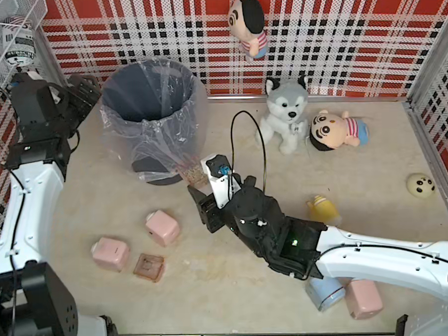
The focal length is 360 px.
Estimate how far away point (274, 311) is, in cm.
80.7
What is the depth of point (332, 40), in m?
1.12
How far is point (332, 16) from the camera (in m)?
1.06
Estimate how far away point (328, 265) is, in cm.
52.4
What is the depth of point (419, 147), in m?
1.12
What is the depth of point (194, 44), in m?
1.13
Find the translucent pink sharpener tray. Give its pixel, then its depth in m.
(148, 266), 0.883 m
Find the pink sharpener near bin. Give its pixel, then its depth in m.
(161, 227), 0.873 m
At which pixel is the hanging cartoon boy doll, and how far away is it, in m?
(247, 18), 0.926 m
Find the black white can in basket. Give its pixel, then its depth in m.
(18, 38), 0.796 m
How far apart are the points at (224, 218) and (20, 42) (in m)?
0.59
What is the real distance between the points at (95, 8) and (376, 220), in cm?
96.0
